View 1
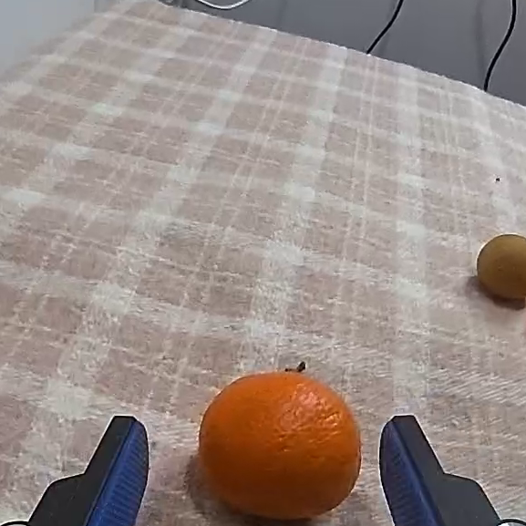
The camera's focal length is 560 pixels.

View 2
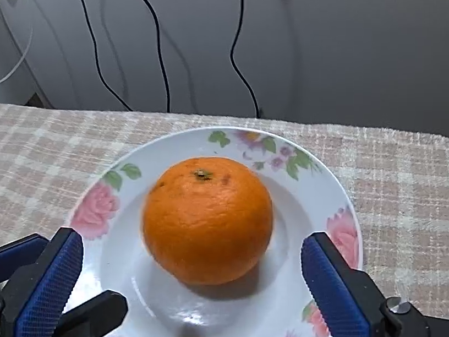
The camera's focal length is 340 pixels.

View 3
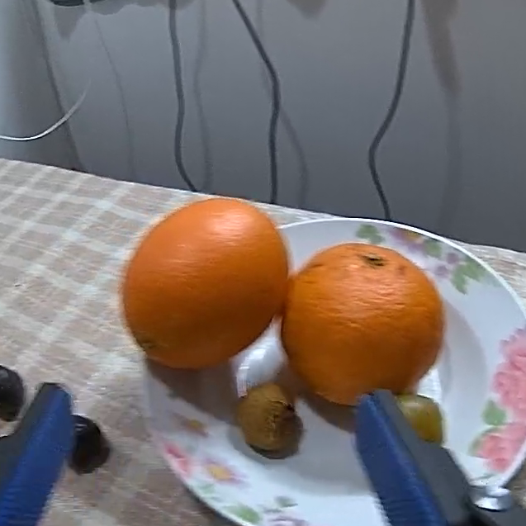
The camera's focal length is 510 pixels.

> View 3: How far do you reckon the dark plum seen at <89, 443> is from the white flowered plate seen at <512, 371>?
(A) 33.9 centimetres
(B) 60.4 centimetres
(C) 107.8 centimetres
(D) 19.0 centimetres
(D) 19.0 centimetres
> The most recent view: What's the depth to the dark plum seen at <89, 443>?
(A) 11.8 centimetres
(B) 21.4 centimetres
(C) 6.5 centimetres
(B) 21.4 centimetres
